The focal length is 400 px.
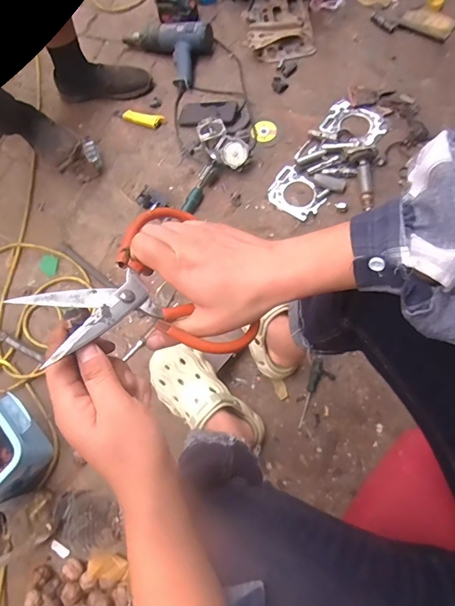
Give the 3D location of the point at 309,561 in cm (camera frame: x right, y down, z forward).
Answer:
(7.0, 21.9, 33.9)

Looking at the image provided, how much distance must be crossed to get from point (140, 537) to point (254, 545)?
119mm

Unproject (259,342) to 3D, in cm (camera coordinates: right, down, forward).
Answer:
(6.1, 7.4, 76.0)

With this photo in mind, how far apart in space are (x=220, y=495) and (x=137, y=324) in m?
0.603

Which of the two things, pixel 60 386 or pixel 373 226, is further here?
pixel 373 226

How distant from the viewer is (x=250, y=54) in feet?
3.302

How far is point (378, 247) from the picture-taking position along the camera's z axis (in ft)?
0.980

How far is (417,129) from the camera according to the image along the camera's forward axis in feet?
2.932

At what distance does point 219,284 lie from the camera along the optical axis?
32.2cm

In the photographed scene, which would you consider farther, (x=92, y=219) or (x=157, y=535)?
(x=92, y=219)

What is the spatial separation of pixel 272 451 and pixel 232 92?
0.840 metres

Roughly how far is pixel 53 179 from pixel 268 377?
738 millimetres

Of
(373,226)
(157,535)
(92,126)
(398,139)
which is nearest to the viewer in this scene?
(157,535)

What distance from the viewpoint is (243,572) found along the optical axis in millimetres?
319

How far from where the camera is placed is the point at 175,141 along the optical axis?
996mm

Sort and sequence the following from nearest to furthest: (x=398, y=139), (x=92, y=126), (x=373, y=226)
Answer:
(x=373, y=226) → (x=398, y=139) → (x=92, y=126)

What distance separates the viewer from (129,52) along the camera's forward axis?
107.4 cm

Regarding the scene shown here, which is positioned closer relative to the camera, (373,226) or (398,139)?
(373,226)

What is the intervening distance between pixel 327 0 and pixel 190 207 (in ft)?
1.990

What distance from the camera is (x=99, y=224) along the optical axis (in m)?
0.972

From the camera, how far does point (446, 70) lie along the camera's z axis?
89.6 centimetres

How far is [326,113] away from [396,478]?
2.628 ft

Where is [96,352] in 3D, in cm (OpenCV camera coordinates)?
(-9.5, 3.6, 28.9)
